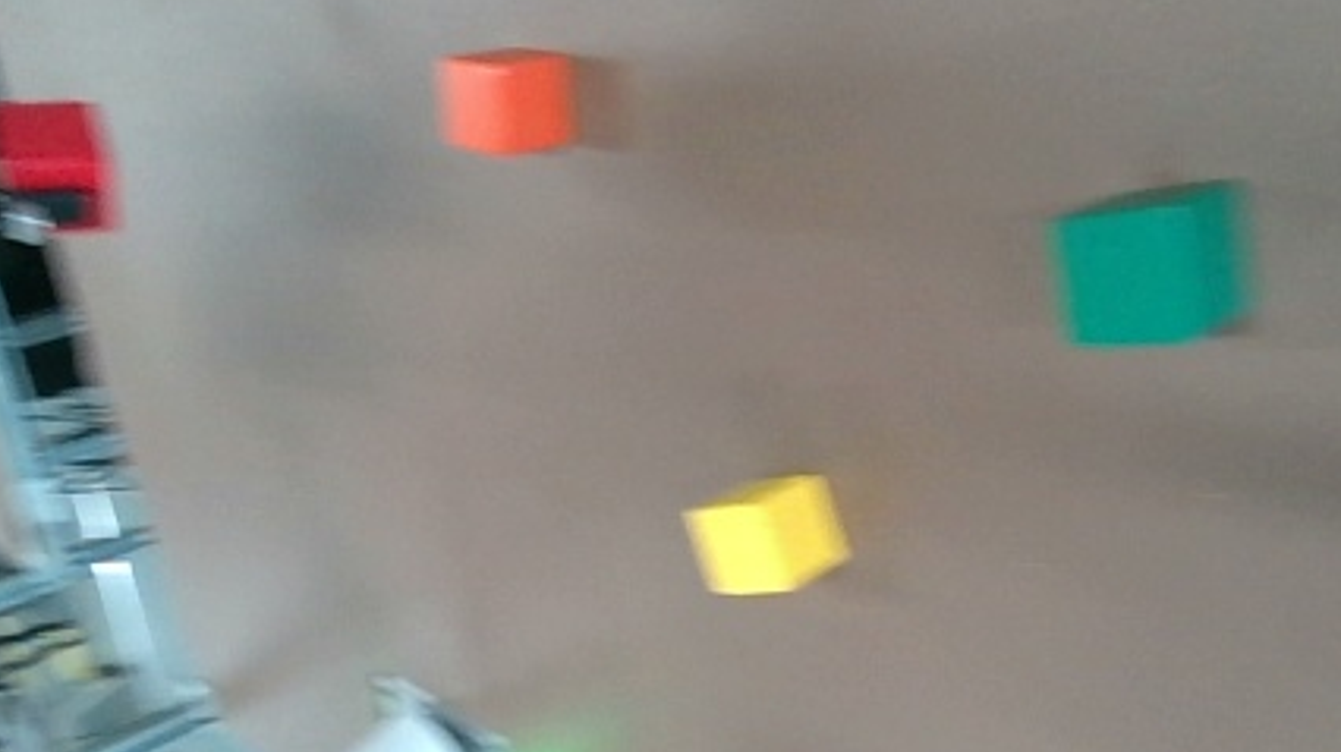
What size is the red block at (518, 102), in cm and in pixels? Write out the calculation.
True size: about 7.7 cm
Edge pixels: (439, 102), (571, 102)
Apparent size = 571 - 439 = 132 px
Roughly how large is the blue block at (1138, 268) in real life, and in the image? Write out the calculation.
True size: about 7.0 cm
Edge pixels: (1057, 279), (1248, 255)
Apparent size = sqrt((1248 - 1057)^2 + (279 - 255)^2) = 193 px
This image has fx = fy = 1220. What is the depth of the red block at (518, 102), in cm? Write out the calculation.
Distance from the camera = focal length * true size / apparent size = 1220 * 7.7 / 132 = 71.2 cm
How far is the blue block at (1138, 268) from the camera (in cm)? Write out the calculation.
Distance from the camera = focal length * true size / apparent size = 1220 * 7.0 / 193 = 44.2 cm
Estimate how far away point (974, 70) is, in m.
0.504
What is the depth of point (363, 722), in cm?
125.7
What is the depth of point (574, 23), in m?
0.669
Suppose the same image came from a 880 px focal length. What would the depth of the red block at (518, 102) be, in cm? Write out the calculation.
Distance from the camera = focal length * true size / apparent size = 880 * 7.7 / 132 = 51.3 cm
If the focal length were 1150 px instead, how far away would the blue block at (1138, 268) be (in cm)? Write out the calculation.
Distance from the camera = focal length * true size / apparent size = 1150 * 7.0 / 193 = 41.7 cm
